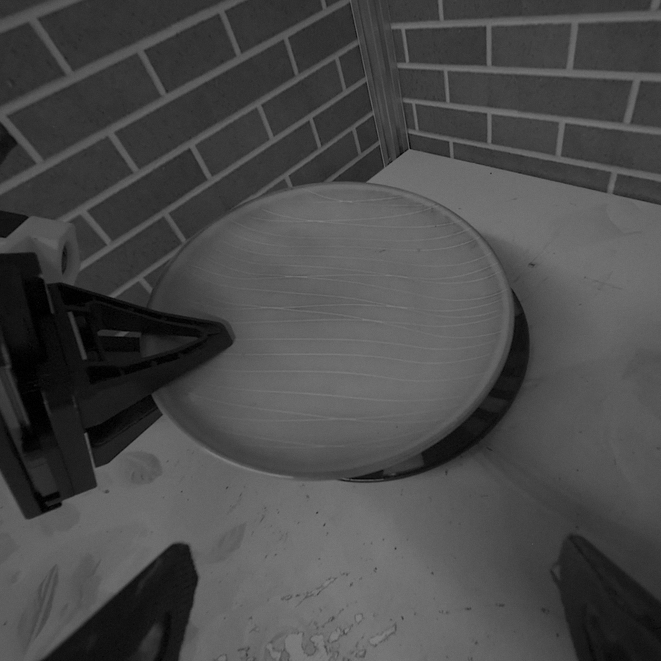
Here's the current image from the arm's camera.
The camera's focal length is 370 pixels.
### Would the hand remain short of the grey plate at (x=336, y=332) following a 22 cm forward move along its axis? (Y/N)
N

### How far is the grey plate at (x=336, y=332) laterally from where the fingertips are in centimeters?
The lateral offset of the grey plate at (x=336, y=332) from the gripper fingertips is 1.8 cm to the left.

